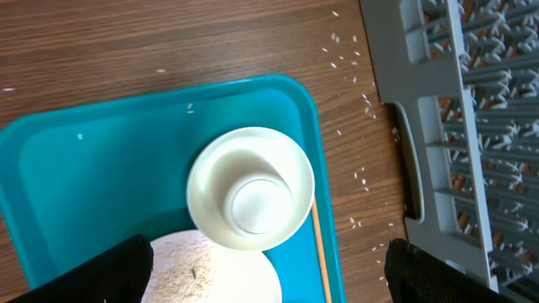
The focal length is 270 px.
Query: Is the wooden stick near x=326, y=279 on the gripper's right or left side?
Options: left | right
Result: right
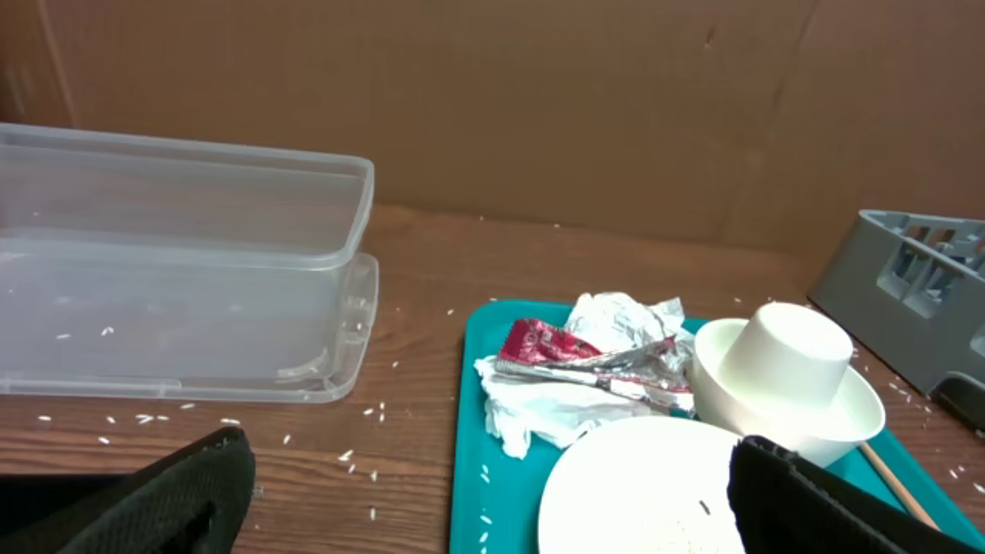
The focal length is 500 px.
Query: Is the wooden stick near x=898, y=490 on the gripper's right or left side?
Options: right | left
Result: right
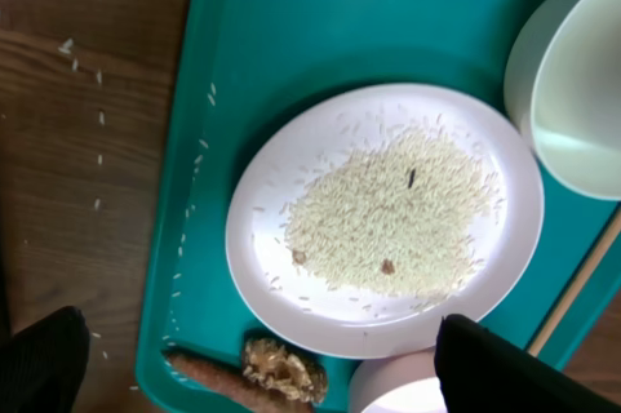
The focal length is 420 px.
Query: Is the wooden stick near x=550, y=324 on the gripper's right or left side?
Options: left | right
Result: right
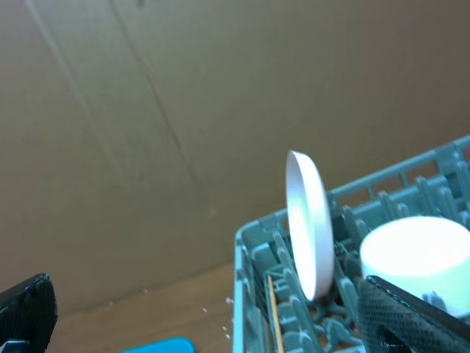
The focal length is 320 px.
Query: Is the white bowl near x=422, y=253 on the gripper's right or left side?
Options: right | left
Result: right
